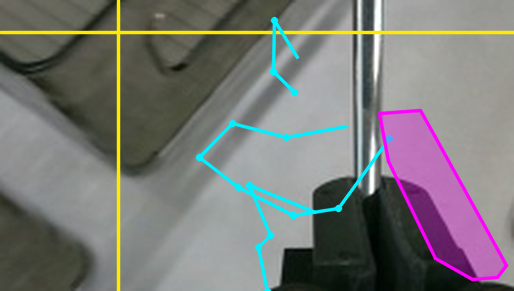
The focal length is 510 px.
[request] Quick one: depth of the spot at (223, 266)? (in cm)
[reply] The spot at (223, 266) sits 19.1 centimeters from the camera.
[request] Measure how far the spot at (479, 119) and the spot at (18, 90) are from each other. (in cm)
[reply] The real-world distance between the spot at (479, 119) and the spot at (18, 90) is approximately 17.8 centimeters.
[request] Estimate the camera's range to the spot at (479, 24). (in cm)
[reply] The camera sees the spot at (479, 24) at a depth of 22.3 centimeters.
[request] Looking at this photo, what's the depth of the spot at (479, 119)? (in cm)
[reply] The spot at (479, 119) has a depth from the camera of 20.2 centimeters.
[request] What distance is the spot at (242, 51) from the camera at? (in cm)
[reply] The z-distance from the camera to the spot at (242, 51) is 22.4 centimeters.
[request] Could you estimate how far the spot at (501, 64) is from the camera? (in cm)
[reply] The spot at (501, 64) lies at roughly 21.2 centimeters from the camera.
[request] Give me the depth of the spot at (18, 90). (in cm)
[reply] The camera's distance to the spot at (18, 90) comes out to 20.2 centimeters.
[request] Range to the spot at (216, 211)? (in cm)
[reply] The spot at (216, 211) has a depth from the camera of 20.1 centimeters.
